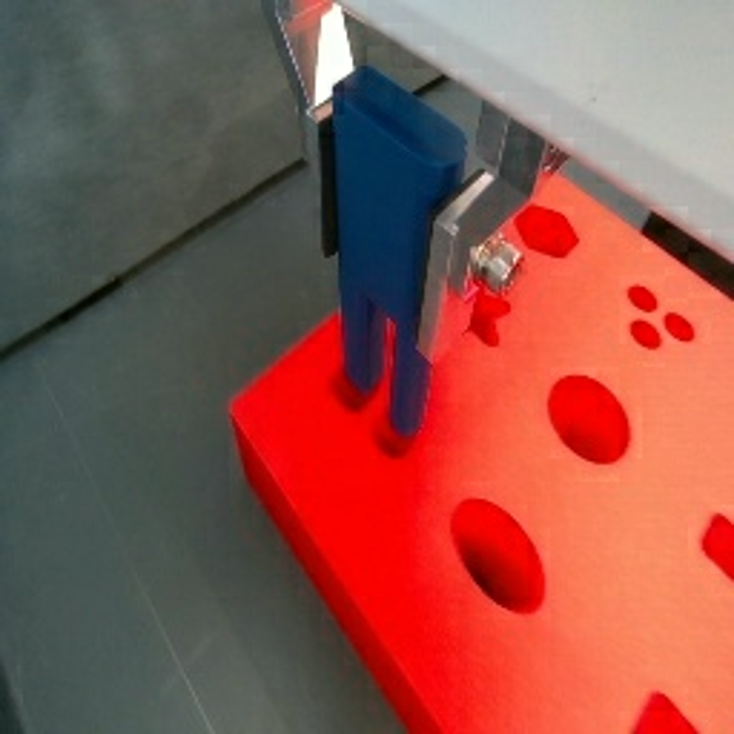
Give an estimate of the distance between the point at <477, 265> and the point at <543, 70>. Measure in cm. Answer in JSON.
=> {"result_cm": 4.1}
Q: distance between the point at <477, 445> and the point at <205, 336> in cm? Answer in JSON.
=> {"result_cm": 17.1}
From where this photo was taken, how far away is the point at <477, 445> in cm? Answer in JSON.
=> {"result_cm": 18.9}
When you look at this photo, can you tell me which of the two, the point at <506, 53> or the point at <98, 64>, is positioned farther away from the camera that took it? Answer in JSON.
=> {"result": "point at <98, 64>"}
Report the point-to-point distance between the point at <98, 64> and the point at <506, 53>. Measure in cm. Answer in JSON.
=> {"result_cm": 29.0}
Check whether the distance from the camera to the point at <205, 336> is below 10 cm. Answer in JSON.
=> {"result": false}
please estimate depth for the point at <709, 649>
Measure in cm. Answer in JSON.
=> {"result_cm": 15.6}
